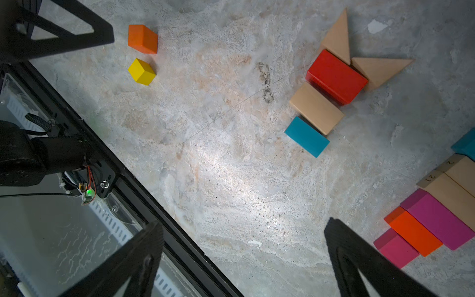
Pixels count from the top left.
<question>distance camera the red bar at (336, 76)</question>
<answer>roughly 19.4 cm</answer>
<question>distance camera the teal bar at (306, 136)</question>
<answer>roughly 20.9 cm</answer>
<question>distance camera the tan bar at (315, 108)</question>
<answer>roughly 19.9 cm</answer>
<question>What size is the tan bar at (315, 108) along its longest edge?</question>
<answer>roughly 5.9 cm</answer>
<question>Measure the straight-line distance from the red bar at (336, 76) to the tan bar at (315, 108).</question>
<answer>roughly 4.0 cm</answer>
